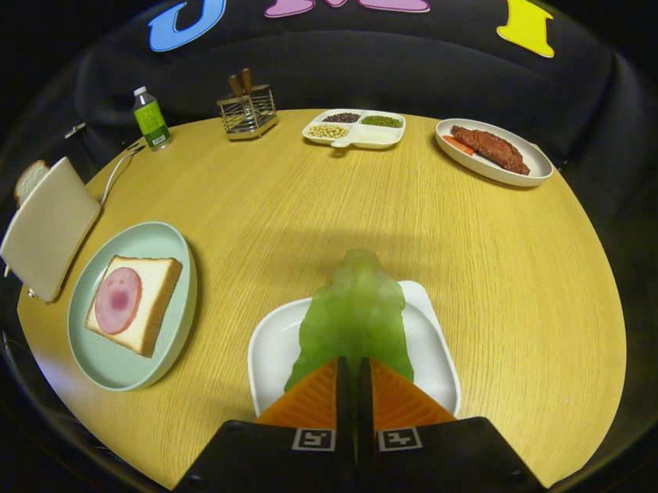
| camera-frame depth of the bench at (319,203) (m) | 0.274 |
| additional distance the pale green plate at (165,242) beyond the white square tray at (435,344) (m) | 0.079 |
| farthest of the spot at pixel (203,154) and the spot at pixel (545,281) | spot at pixel (203,154) |
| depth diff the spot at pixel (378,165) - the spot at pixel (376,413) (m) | 0.240 |
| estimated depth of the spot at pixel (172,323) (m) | 0.182 |
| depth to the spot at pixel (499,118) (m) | 0.434 |
